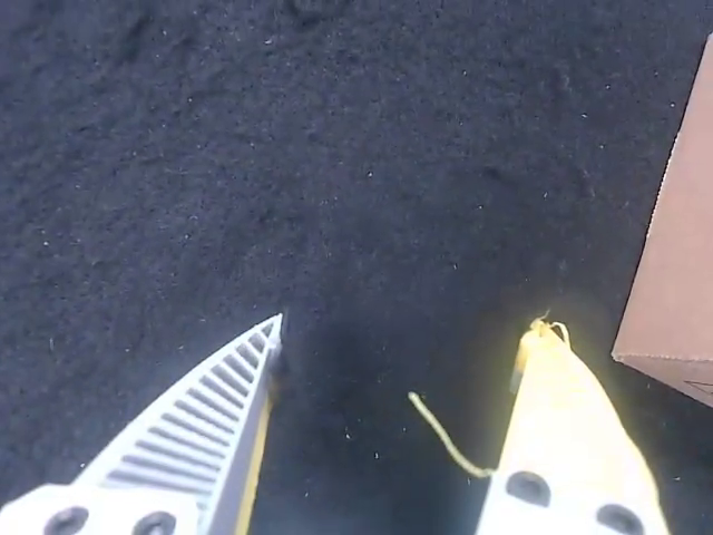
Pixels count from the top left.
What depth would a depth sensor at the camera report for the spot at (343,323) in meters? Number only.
0.175
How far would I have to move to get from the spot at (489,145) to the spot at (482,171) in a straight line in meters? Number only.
0.011
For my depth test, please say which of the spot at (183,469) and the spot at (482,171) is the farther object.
spot at (482,171)
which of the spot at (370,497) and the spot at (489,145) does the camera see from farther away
spot at (489,145)
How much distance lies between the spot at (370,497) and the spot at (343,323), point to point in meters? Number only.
0.058
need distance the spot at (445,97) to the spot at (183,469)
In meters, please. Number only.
0.161
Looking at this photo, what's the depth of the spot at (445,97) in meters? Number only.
0.195
